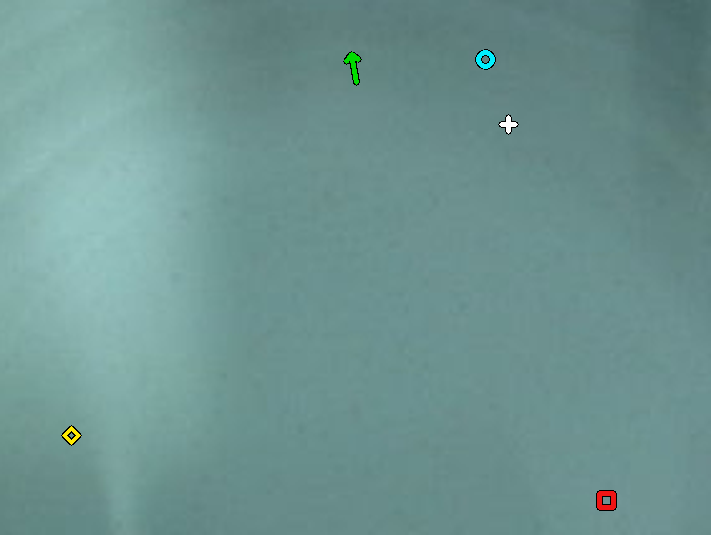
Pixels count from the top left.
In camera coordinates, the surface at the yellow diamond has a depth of 16.1cm.
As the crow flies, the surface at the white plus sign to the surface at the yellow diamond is 7.4cm.
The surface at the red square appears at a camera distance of 17.7cm.
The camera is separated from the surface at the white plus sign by 16.4cm.
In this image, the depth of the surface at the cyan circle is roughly 16.0cm.
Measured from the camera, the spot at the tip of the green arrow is 15.7cm away.
